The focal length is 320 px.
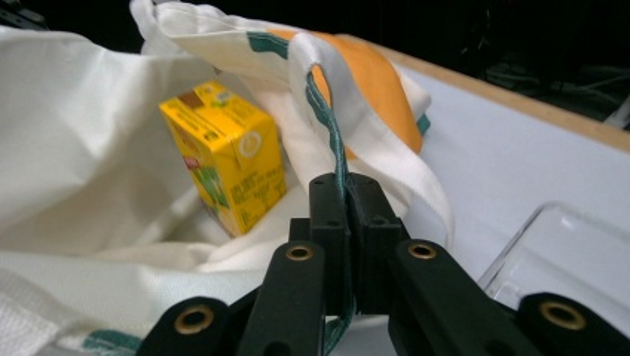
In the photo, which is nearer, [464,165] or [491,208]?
[491,208]

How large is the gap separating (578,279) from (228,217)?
0.766ft

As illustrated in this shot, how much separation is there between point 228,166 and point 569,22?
162.6 cm

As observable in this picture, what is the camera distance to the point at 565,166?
0.925 ft

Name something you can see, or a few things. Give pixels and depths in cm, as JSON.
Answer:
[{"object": "yellow carton", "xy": [226, 168], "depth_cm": 17.4}]

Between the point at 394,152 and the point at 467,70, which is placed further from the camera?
the point at 467,70

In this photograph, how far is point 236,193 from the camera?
190 mm

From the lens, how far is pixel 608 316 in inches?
7.56

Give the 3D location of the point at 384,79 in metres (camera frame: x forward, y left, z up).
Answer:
(0.236, -0.051, 0.072)

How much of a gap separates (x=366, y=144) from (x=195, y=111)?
102 mm

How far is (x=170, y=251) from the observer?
0.226 metres

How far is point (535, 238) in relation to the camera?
23.3 centimetres

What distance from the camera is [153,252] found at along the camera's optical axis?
0.726 feet

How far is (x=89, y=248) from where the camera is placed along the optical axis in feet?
0.690

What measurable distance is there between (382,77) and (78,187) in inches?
8.25

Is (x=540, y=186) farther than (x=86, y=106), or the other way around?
(x=540, y=186)

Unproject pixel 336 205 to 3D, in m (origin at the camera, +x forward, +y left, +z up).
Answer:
(0.088, -0.006, -0.008)

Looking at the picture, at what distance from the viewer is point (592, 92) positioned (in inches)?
58.83
